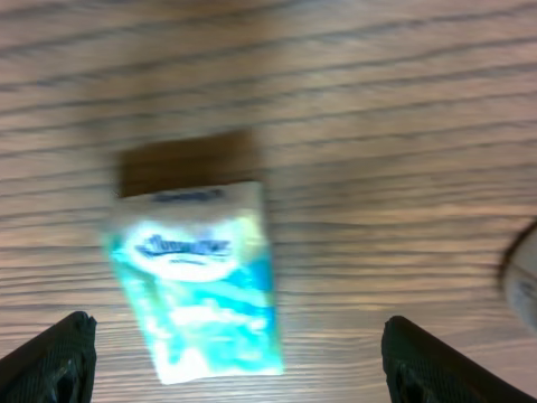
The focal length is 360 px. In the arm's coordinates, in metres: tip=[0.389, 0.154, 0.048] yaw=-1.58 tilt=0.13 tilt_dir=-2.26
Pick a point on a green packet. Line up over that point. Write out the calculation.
Green packet: pixel (186, 240)
Where the gripper would land: (240, 269)
Offset right in the picture ≈ -0.017 m
Offset up in the picture ≈ 0.011 m
Picture right, in the arm's axes = (cos(yaw), sin(yaw)) = (cos(-1.58), sin(-1.58)) = (-0.009, -1.000)
Picture up, in the arm's axes = (-sin(yaw), cos(yaw)) = (1.000, -0.009)
Move = offset right × picture right + offset up × picture up = -0.017 × (-0.009, -1.000) + 0.011 × (1.000, -0.009) = (0.011, 0.017) m
New position = tip + move = (0.389, 0.154) + (0.011, 0.017) = (0.400, 0.171) m
Length of the move = √(0.011² + 0.017²) = 0.02025 m
Lined up to begin with (within 0.02 m)? 0.02025 ≥ 0.02, so no
